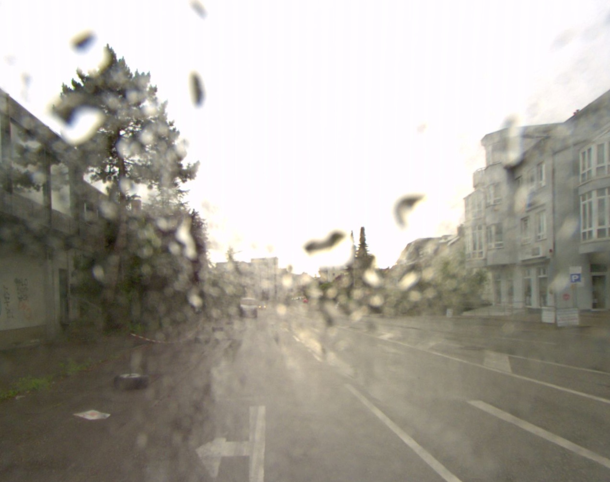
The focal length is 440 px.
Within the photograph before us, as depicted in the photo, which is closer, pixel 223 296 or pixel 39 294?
pixel 39 294

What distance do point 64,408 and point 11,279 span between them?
978 cm

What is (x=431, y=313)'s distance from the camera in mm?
40535

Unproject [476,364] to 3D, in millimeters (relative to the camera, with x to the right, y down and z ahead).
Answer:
(3991, 2967, 10542)

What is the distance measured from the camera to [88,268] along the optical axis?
67.3ft

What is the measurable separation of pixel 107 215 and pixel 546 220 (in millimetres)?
24926

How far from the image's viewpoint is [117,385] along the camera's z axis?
23.4 ft

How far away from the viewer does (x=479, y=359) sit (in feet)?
37.0

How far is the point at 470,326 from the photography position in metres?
24.4

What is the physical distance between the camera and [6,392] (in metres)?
6.88

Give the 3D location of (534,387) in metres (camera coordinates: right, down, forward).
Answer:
(3.95, 2.59, 7.81)

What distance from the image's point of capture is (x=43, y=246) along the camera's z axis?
47.0ft

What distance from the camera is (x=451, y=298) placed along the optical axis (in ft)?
134

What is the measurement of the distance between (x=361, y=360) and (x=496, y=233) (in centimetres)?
2354

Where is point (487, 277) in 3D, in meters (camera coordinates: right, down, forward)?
(15.76, 3.46, 40.48)

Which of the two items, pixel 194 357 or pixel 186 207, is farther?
pixel 186 207

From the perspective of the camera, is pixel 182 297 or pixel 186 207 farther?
pixel 186 207

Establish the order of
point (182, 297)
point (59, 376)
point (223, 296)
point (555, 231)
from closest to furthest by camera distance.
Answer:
1. point (59, 376)
2. point (555, 231)
3. point (182, 297)
4. point (223, 296)

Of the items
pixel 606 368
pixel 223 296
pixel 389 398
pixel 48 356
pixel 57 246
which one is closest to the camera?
pixel 389 398

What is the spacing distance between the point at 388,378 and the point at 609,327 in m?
14.0

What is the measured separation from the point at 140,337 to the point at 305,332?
837 cm

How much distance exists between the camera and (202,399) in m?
7.22

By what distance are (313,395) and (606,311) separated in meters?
23.3
